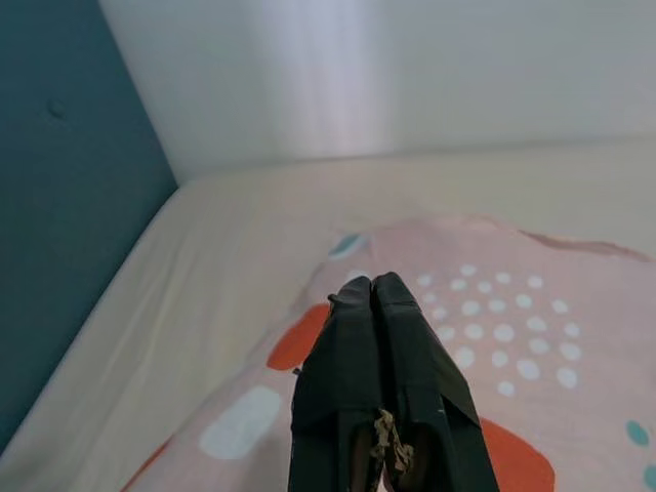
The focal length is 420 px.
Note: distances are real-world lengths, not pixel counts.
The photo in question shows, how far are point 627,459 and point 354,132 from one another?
27.68 inches

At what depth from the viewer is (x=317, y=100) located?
80.1 centimetres

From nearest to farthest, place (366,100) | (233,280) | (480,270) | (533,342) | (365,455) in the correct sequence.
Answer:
1. (365,455)
2. (533,342)
3. (480,270)
4. (233,280)
5. (366,100)

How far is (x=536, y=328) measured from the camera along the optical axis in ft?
0.926

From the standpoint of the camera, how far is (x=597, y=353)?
0.869 ft

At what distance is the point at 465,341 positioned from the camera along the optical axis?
0.276 metres

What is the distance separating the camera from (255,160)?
2.815 ft

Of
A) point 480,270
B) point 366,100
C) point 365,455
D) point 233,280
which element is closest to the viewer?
point 365,455

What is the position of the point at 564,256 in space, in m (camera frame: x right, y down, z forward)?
(0.185, 0.010, 0.339)

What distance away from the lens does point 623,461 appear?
206 mm

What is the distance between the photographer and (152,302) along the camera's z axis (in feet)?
1.887

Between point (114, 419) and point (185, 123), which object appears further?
point (185, 123)

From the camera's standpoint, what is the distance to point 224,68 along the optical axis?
0.779 metres

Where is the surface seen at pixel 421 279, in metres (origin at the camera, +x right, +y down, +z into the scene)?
(0.073, 0.028, 0.341)

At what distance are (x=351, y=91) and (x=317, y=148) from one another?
126 mm

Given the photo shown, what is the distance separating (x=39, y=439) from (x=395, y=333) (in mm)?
519

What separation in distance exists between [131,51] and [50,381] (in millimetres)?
578

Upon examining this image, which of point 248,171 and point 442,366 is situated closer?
point 442,366

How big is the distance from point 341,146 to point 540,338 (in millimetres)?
628

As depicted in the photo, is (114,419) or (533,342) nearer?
(533,342)

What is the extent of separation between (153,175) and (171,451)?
2.323 feet

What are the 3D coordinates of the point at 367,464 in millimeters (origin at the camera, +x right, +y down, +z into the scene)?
(5, 33, 64)

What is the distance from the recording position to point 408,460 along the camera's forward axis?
6.5 cm
